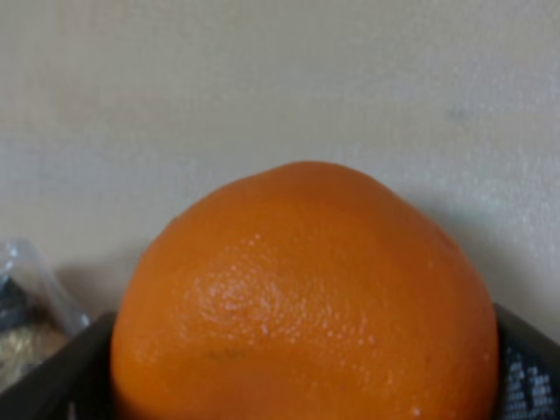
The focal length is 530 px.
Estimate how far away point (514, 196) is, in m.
0.166
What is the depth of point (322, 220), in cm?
8.4
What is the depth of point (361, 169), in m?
0.166
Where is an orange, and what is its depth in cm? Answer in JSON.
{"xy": [301, 297], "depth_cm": 8.0}
